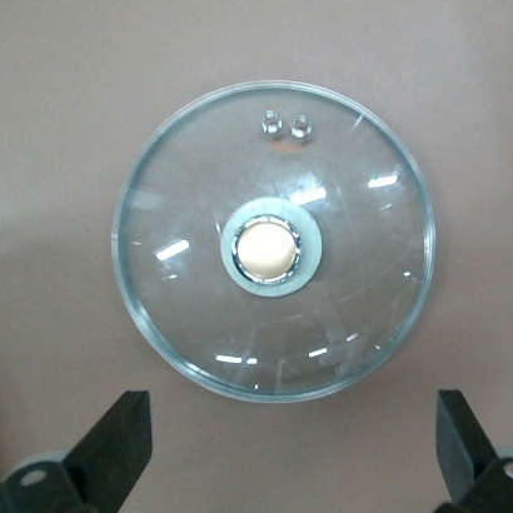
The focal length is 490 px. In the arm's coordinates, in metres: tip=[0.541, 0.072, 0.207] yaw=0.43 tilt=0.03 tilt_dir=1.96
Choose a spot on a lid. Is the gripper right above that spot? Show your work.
Lid: at (275, 232)
Where the gripper would land: (312, 284)
Offset right in the image ≈ -0.021 m
Offset up in the image ≈ 0.045 m
Image right, in the arm's axes = (cos(yaw), sin(yaw)) = (cos(0.43), sin(0.43)) = (0.909, 0.417)
Image up, in the arm's axes = (-sin(yaw), cos(yaw)) = (-0.417, 0.909)
Move = offset right * image right + offset up * image up = -0.021 * (0.909, 0.417) + 0.045 * (-0.417, 0.909) = (-0.038, 0.032) m
New position = tip + move = (0.541, 0.072) + (-0.038, 0.032) = (0.503, 0.104) m
Length of the move = sqrt((-0.038)^2 + 0.032^2) = 0.050 m
Lined up (within 0.02 m)? 0.050 >= 0.02, so no
